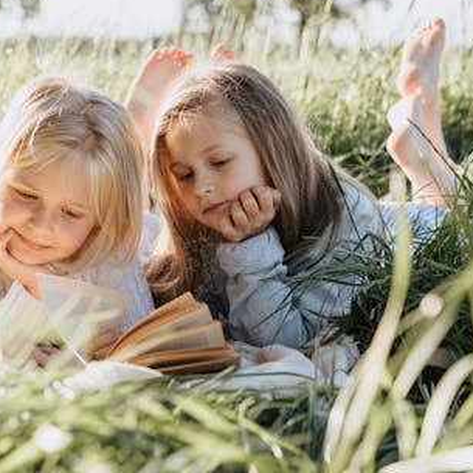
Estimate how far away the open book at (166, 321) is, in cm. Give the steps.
Endpoints: (90, 359), (203, 303)
Physical size ≈ 23.3 cm
Size in pixels = √((203 - 90)² + (359 - 303)²) = 126 px
Focal length ≈ 1070 px
Depth = focal length × physical size / size in pixels = 1070 × 23.3 / 126 = 197.9 cm
